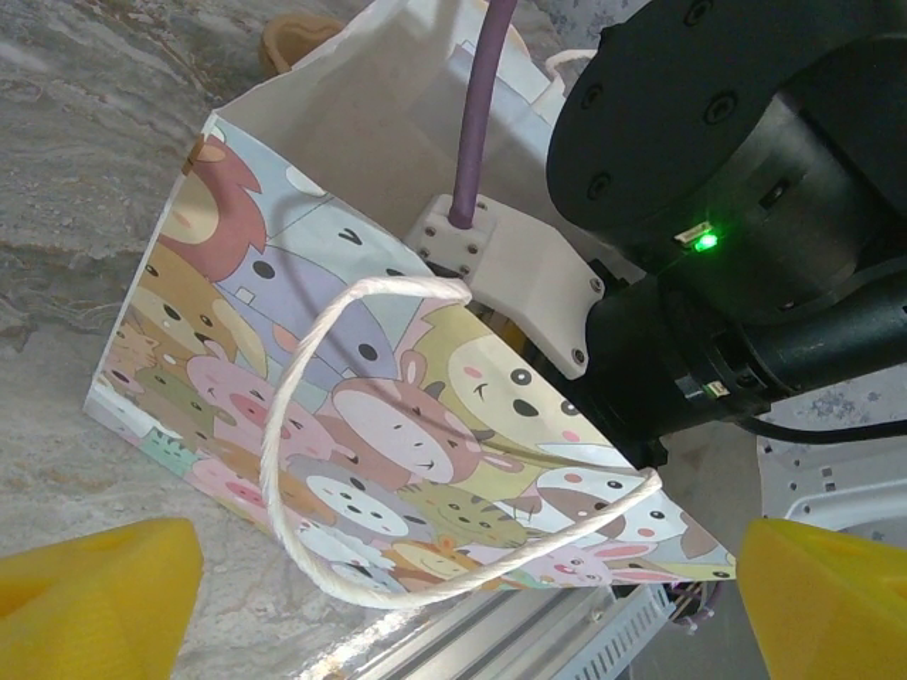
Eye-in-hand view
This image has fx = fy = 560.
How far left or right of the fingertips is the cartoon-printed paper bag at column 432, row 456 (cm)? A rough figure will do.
1 to the left
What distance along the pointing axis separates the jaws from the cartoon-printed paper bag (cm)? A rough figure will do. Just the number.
8
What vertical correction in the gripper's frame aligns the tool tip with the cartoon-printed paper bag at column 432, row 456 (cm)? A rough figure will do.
4 down
